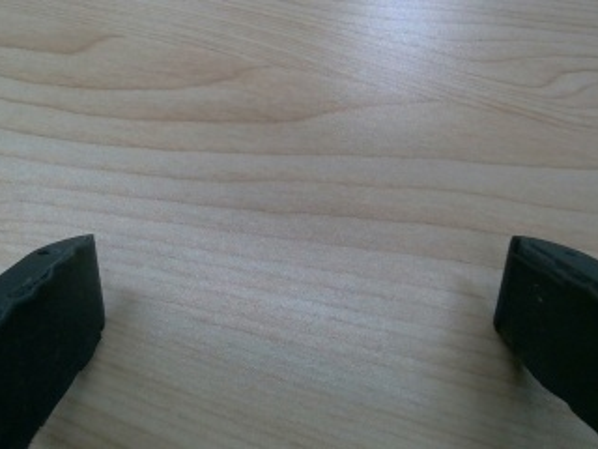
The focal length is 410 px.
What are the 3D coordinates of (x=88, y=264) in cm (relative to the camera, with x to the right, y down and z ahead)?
(-4.1, 0.8, 7.6)

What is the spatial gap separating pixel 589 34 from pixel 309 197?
123 millimetres

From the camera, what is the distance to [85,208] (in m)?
0.106

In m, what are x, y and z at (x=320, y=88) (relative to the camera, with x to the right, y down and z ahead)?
(0.007, -0.044, 0.132)

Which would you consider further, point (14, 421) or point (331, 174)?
point (331, 174)

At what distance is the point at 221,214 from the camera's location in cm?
10.9

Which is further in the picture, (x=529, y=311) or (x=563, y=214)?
(x=563, y=214)

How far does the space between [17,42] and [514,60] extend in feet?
0.562

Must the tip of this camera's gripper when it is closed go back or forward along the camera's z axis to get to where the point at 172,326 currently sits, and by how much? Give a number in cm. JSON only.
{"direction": "back", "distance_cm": 1.8}

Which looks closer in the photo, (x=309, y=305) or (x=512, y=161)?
(x=309, y=305)

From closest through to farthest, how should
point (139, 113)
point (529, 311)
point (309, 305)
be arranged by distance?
1. point (529, 311)
2. point (309, 305)
3. point (139, 113)

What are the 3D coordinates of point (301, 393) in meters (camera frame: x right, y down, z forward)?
(0.000, 0.038, 0.091)

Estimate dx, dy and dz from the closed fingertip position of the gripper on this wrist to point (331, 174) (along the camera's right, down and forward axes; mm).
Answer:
(10, -21, 5)

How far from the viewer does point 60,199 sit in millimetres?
107

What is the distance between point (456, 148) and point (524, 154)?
0.065 ft

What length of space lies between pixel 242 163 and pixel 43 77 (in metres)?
0.075

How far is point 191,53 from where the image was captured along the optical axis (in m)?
0.135

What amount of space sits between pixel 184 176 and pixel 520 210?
9.4 centimetres

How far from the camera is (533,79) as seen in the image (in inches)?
5.53

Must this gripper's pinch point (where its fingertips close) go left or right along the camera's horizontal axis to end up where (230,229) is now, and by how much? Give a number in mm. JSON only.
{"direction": "left", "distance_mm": 17}

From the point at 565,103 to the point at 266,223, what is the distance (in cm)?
10.5

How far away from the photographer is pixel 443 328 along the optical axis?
0.329ft

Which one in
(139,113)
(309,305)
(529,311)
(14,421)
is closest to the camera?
(14,421)

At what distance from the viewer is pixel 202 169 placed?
11.5 centimetres

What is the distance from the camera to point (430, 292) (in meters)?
0.104

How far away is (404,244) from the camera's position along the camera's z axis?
0.109 m

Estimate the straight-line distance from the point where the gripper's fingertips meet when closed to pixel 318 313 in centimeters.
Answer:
2.1
